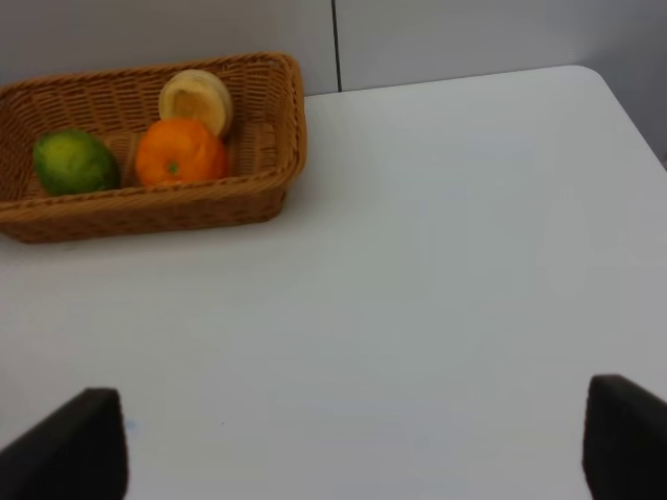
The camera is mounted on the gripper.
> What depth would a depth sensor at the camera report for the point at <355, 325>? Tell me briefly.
The camera is 45.3 cm from the point at <355, 325>.
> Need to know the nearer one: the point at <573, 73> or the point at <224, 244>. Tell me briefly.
The point at <224, 244> is the nearer one.
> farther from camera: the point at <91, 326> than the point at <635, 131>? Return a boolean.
False
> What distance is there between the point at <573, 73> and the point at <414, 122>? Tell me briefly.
approx 17.6 cm
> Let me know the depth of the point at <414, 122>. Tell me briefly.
Approximately 61.2 cm.
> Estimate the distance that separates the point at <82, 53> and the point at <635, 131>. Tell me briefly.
I get 51.8 cm.
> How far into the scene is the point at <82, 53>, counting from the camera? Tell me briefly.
It's about 60.6 cm away.
